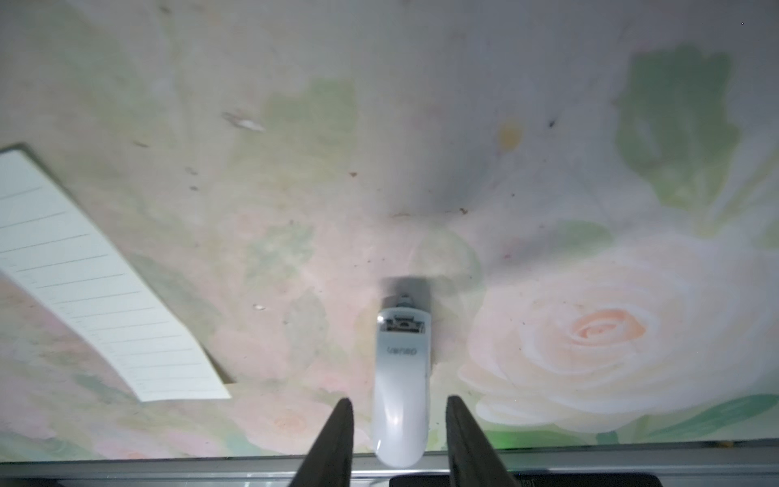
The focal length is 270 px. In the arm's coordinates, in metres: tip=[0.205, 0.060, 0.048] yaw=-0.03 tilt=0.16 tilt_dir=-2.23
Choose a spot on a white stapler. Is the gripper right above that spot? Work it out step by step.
White stapler: pixel (402, 376)
Spot straight below the gripper: (397, 385)
Error right in the picture ≈ 0.002 m
Error up in the picture ≈ 0.002 m
Picture right, in the arm's axes = (cos(yaw), sin(yaw)) = (cos(-0.03), sin(-0.03)) = (1.000, -0.030)
Picture up, in the arm's axes = (-sin(yaw), cos(yaw)) = (0.030, 1.000)
Move = error right × picture right + error up × picture up = 0.002 × (1.000, -0.030) + 0.002 × (0.030, 1.000) = (0.002, 0.002) m
Target = tip + move = (0.205, 0.060) + (0.002, 0.002) = (0.207, 0.062) m
Length of the move = √(0.002² + 0.002²) = 0.003 m
Lined up (within 0.02 m)? 0.003 < 0.02, so yes
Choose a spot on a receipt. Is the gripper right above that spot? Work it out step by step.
Receipt: pixel (96, 287)
Spot straight below the gripper: (397, 385)
Error right in the picture ≈ -0.150 m
Error up in the picture ≈ 0.008 m
Picture right, in the arm's axes = (cos(yaw), sin(yaw)) = (cos(-0.03), sin(-0.03)) = (1.000, -0.030)
Picture up, in the arm's axes = (-sin(yaw), cos(yaw)) = (0.030, 1.000)
Move = error right × picture right + error up × picture up = -0.150 × (1.000, -0.030) + 0.008 × (0.030, 1.000) = (-0.150, 0.013) m
Target = tip + move = (0.205, 0.060) + (-0.150, 0.013) = (0.055, 0.073) m
Length of the move = √((-0.150)² + 0.013²) = 0.151 m
Lined up (within 0.02 m)? 0.151 ≥ 0.02, so no
